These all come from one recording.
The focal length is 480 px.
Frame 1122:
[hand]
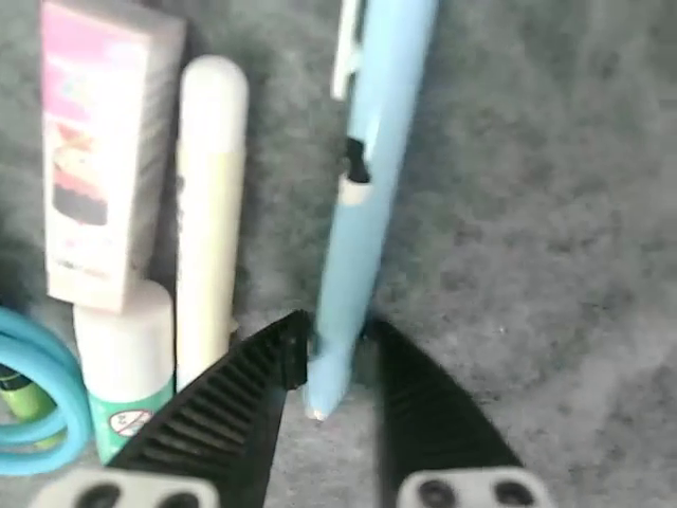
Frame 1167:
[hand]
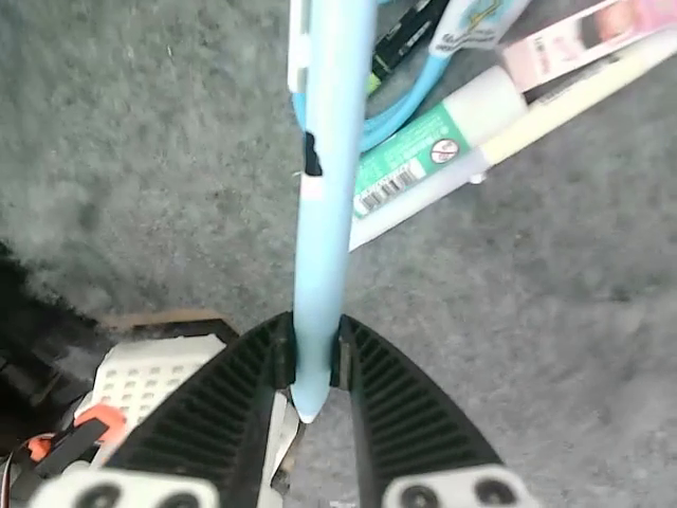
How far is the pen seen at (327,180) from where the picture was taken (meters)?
0.104 m
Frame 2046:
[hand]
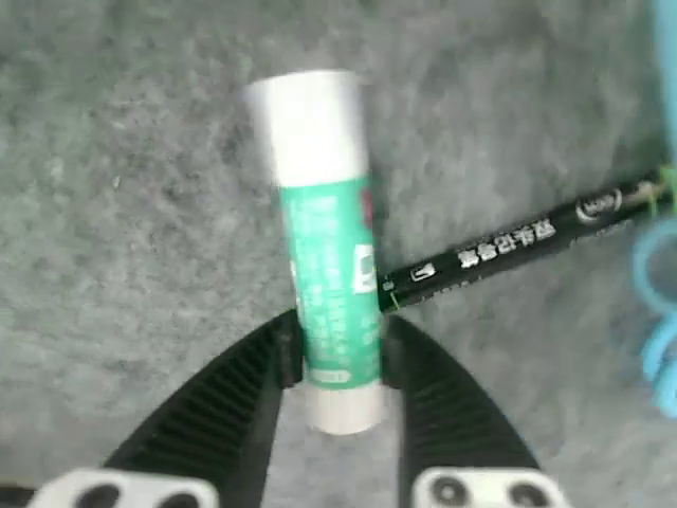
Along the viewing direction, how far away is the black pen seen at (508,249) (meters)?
0.126 m
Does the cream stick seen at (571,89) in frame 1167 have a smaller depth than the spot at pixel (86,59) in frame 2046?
No
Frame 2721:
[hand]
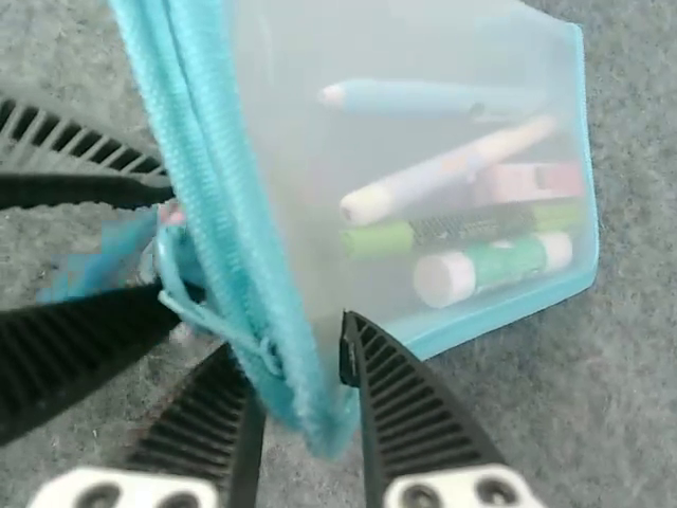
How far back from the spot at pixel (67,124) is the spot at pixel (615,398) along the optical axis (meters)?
0.102 m
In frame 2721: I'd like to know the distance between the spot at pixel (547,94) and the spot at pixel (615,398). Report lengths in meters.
0.144 m
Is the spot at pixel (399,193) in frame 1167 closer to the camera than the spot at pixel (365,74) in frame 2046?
No
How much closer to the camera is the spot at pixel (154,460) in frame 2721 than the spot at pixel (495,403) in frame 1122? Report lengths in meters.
0.049 m
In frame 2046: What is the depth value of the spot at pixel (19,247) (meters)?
0.128 m
